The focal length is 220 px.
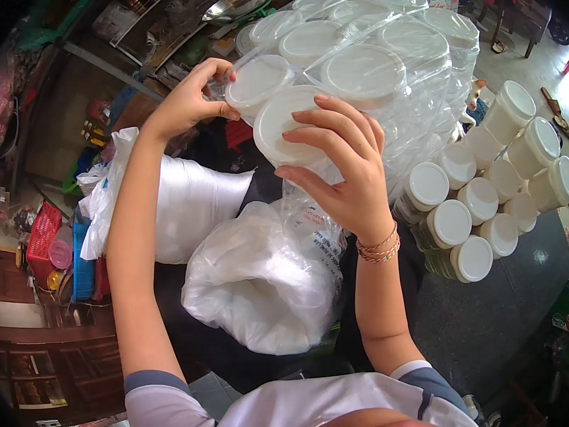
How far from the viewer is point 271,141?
0.213 metres

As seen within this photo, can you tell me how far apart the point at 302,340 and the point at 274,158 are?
38.4 cm

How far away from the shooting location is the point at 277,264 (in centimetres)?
38.6

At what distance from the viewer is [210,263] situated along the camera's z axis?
1.372 ft

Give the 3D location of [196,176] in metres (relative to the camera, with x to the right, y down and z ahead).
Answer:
(-0.330, -0.141, 0.773)

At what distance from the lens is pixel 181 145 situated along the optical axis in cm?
102.2

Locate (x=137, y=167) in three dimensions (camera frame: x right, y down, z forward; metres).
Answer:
(-0.183, -0.058, 0.223)

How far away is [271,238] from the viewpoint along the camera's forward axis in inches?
16.71

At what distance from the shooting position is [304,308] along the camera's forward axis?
383 mm

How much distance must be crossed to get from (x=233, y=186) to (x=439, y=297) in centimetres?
98.2

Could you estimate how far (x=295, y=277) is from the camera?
38.2 cm

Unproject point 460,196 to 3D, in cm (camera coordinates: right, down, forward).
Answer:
(38.9, -4.1, 36.9)

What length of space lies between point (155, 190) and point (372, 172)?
268 millimetres

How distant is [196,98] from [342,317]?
497mm

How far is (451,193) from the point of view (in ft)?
1.267

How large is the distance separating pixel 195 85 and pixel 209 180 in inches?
24.53

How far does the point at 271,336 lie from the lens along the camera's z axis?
0.453 meters
